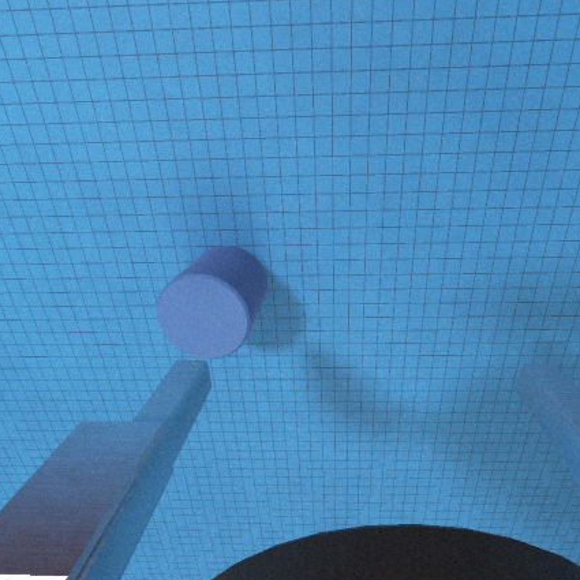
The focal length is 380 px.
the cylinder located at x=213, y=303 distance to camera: 0.167 m
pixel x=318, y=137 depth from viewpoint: 0.187 m
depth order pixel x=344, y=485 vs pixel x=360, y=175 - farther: Pixel x=344, y=485
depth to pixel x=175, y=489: 0.282 m
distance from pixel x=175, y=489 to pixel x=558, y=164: 0.320 m
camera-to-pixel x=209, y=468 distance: 0.271 m
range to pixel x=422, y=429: 0.239 m
